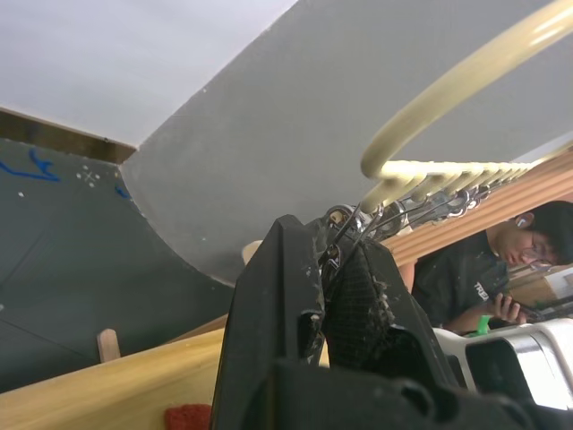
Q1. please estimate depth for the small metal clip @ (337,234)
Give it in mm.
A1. 89 millimetres.

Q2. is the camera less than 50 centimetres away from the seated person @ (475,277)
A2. No.

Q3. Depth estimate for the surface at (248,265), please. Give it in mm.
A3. 74 millimetres.

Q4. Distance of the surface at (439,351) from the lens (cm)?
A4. 6.0 centimetres.

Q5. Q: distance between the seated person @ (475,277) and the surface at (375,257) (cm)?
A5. 105.2 centimetres.

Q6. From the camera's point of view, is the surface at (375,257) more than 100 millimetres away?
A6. No.

